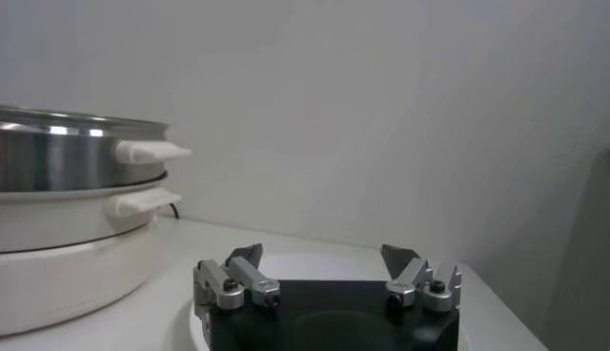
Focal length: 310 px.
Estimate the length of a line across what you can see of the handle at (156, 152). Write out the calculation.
True size ≈ 9.5 cm
Edges: (115, 152), (191, 152)
Size in pixels = 191 − 115 = 76 px
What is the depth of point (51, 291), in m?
0.313
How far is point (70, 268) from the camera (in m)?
0.320
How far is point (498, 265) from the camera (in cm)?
63.9
